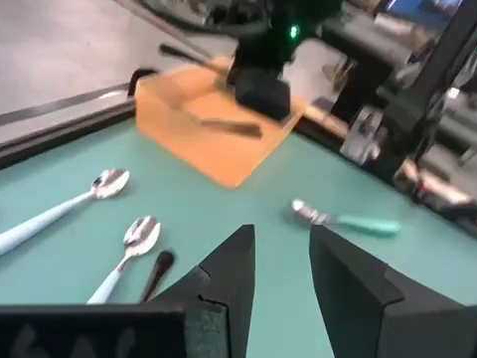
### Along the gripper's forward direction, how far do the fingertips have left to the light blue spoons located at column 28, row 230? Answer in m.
0.148

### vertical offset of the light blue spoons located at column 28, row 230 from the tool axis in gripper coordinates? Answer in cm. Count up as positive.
-7.8

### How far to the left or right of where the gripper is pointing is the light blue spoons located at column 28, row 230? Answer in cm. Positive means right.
-20.7

